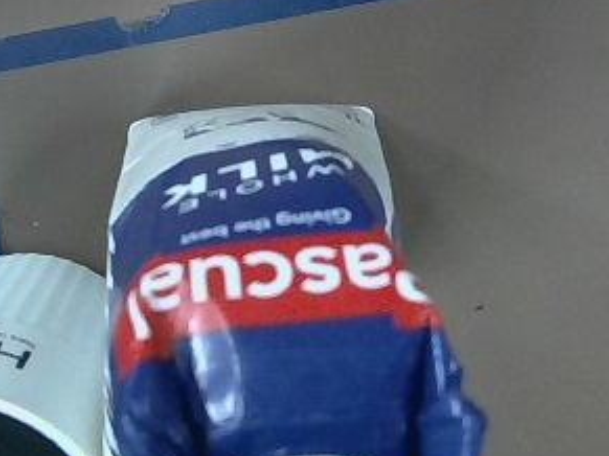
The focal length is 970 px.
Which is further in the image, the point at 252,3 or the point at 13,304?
the point at 252,3

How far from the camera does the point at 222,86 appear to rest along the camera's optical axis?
0.297m

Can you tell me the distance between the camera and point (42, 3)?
0.285m

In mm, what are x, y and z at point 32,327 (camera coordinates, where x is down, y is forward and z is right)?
(26, 249, -71)

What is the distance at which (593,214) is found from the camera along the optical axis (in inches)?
12.52

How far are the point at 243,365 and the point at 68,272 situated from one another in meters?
0.171

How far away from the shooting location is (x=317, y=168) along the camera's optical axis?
0.555 ft

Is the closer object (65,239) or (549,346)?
(65,239)

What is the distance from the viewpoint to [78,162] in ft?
0.987

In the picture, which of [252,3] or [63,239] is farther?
[63,239]

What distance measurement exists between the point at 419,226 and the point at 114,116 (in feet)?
0.338

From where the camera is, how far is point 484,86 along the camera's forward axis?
30.2 cm

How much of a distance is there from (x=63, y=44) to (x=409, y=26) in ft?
0.341

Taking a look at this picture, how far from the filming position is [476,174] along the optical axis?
31.1cm

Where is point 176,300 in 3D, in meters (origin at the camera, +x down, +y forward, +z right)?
(0.011, 0.141, -0.019)

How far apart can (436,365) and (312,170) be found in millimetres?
45

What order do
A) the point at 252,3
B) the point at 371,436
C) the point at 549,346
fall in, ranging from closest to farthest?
the point at 371,436 → the point at 252,3 → the point at 549,346

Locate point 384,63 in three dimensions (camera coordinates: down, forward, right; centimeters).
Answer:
(-5.0, 29.8, 2.4)

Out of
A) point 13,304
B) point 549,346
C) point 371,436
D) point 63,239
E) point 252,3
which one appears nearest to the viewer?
point 371,436

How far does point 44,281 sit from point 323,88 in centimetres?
10.2

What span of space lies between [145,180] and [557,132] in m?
0.157

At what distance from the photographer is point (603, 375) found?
1.106 feet

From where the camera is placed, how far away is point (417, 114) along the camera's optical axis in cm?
30.4
